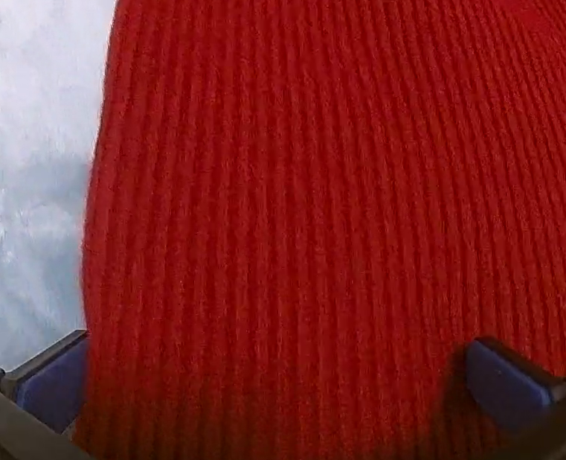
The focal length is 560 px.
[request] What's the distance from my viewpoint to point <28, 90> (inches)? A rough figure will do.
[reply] Depth: 7 inches.
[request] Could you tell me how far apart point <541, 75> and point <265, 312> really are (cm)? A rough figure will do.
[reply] About 14 centimeters apart.
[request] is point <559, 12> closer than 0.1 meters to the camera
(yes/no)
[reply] no
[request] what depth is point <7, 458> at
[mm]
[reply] That's 70 millimeters.
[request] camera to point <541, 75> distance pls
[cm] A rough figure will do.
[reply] Its depth is about 20 centimeters.
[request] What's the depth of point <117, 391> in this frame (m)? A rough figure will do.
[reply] 0.14 meters.
